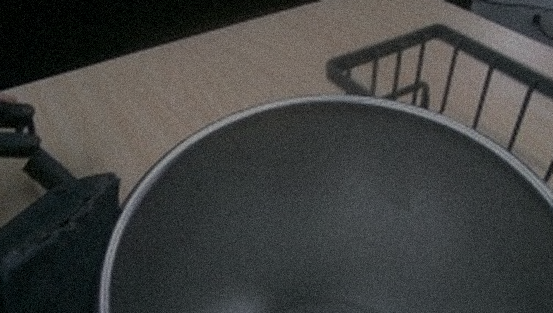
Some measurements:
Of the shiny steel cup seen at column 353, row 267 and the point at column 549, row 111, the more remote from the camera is the point at column 549, row 111.
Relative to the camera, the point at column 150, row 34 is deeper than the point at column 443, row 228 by 29.6 inches.
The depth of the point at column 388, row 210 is 4.1 inches.
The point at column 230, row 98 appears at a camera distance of 16.9 inches.
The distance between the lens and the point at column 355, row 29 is 20.7 inches.
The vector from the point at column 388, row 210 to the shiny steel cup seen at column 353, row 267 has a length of 0.7 inches.
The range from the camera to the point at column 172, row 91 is 17.3 inches.
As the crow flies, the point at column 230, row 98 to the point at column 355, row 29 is 7.2 inches.
